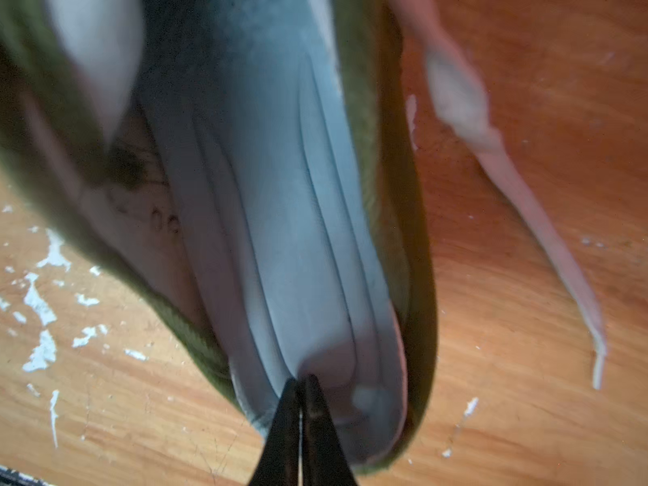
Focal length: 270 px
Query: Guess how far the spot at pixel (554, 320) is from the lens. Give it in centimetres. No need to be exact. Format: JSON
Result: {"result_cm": 14}
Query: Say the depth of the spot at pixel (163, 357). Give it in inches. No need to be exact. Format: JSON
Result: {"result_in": 6}
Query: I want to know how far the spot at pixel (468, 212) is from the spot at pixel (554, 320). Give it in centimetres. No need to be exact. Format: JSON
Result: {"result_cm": 7}
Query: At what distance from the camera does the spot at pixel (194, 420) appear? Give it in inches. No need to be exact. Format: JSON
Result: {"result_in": 7}
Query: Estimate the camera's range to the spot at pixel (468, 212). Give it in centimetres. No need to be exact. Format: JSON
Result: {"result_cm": 13}
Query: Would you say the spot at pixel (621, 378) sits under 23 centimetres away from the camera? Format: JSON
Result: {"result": true}
